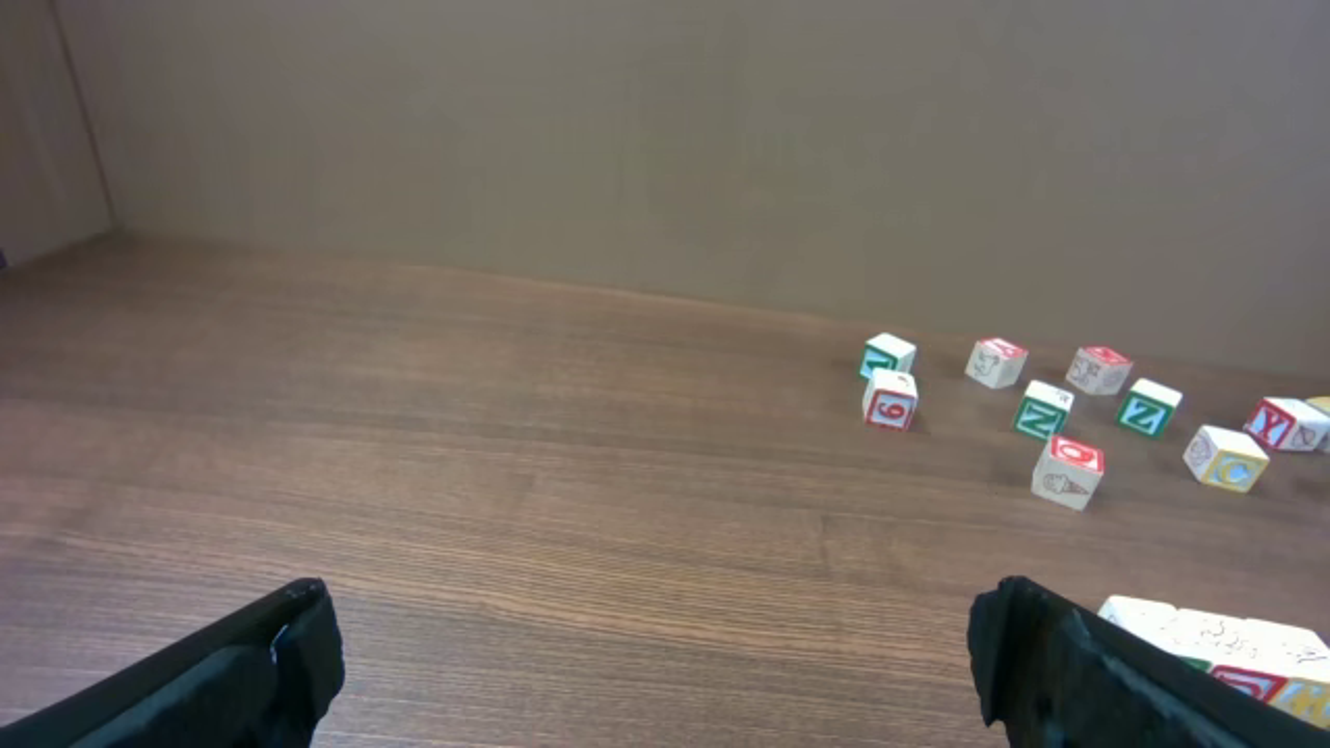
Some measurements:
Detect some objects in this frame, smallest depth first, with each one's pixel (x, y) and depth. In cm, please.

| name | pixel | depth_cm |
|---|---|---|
| white letter block | [1214, 638] | 29.1 |
| white letter block | [1067, 472] | 40.5 |
| white letter block | [1216, 456] | 44.2 |
| white letter block | [890, 399] | 46.2 |
| white letter block | [1044, 410] | 47.1 |
| white letter block | [1281, 424] | 49.9 |
| white letter block | [888, 352] | 50.8 |
| white letter block | [992, 362] | 53.4 |
| white letter block | [1096, 370] | 54.4 |

